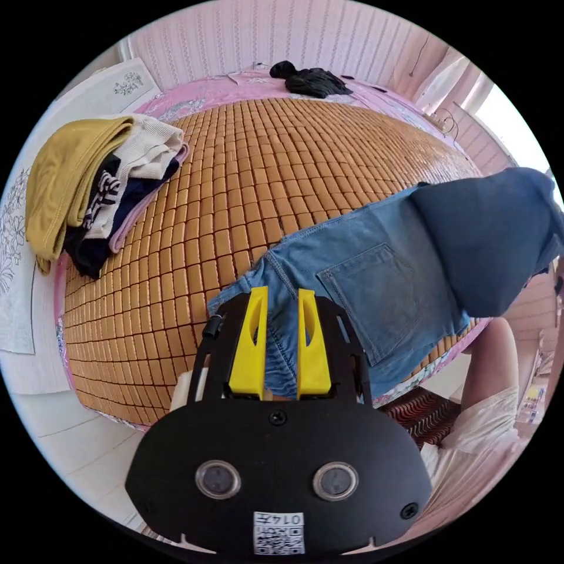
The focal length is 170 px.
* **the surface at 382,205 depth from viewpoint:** 0.233 meters
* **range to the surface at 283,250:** 0.198 meters
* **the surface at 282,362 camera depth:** 0.172 meters
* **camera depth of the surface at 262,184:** 0.242 meters
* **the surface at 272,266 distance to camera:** 0.191 meters
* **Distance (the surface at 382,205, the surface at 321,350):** 0.276 meters
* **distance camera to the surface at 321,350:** 0.076 meters
